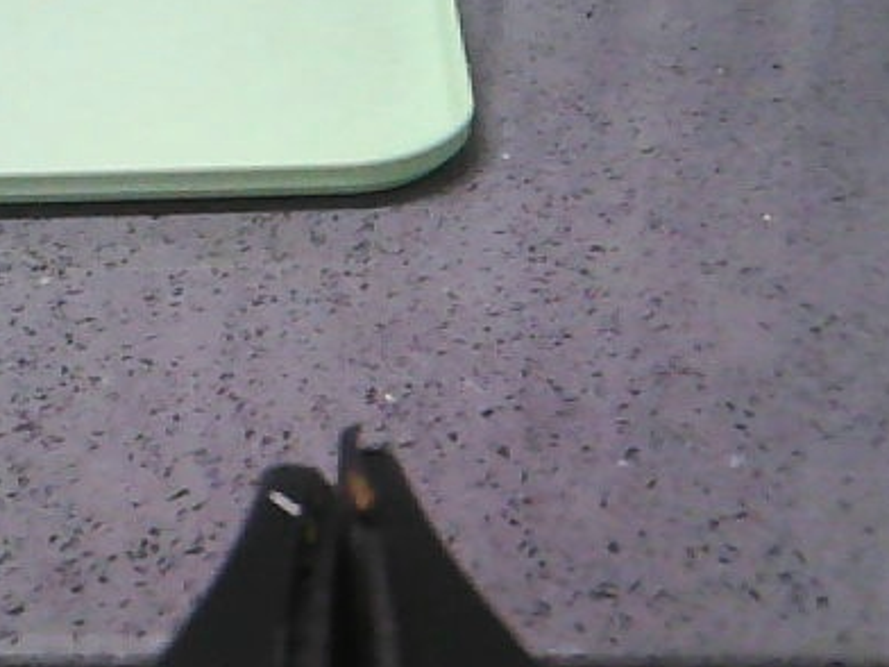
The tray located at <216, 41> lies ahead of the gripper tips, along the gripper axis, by 0.287 m.
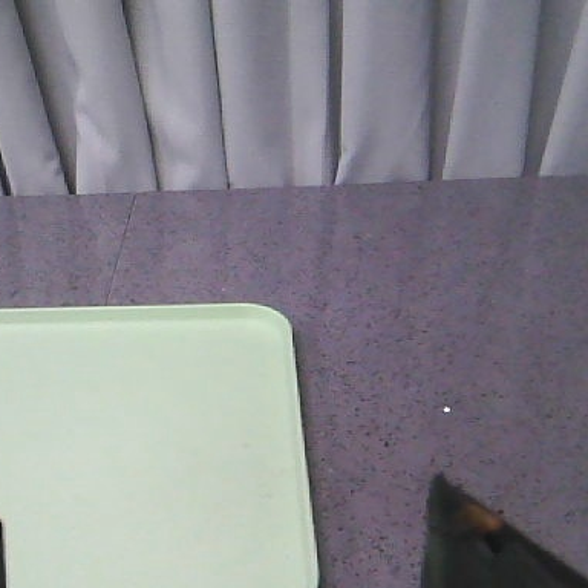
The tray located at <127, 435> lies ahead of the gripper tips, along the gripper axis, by 0.299 m.
